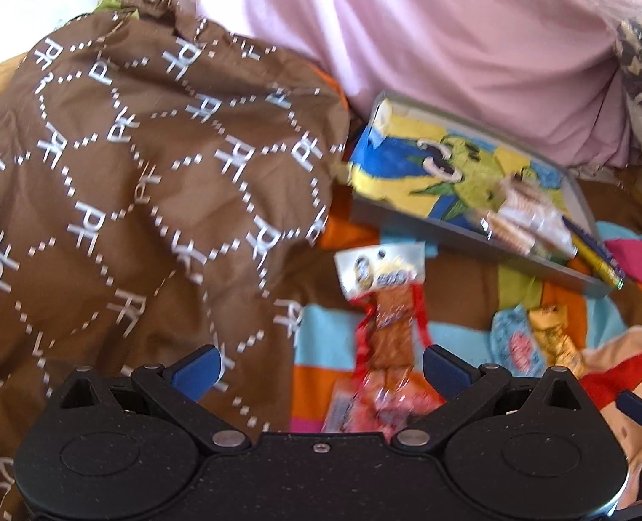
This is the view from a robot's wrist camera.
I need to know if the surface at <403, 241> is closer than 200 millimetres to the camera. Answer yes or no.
No.

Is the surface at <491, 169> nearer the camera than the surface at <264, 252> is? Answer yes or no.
No.

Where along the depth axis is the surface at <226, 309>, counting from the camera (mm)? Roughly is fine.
202 millimetres.

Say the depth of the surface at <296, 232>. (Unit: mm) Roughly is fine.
265 millimetres.

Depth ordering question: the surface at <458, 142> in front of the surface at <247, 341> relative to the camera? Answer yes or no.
No.

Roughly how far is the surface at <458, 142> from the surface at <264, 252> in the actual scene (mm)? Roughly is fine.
352 millimetres.

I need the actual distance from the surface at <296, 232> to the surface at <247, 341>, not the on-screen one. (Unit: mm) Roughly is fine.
101 millimetres.

